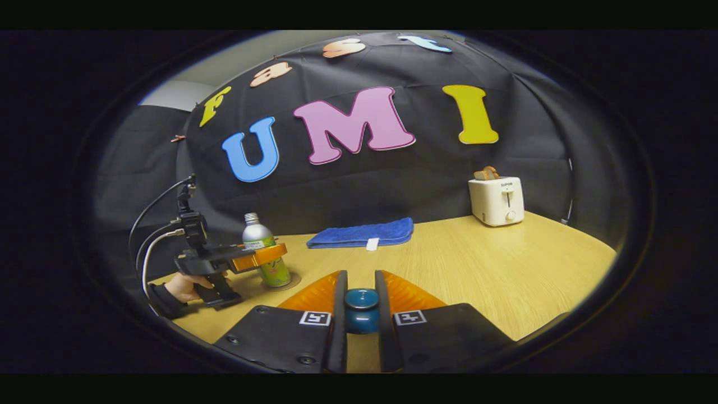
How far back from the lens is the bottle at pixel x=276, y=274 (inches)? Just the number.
12.4

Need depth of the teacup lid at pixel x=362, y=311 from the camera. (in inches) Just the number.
3.5

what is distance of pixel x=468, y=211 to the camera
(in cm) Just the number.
57.8

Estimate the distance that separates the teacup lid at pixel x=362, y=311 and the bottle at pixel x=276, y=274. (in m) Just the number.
0.298

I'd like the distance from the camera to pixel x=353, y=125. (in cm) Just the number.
50.8

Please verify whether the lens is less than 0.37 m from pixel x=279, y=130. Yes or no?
no

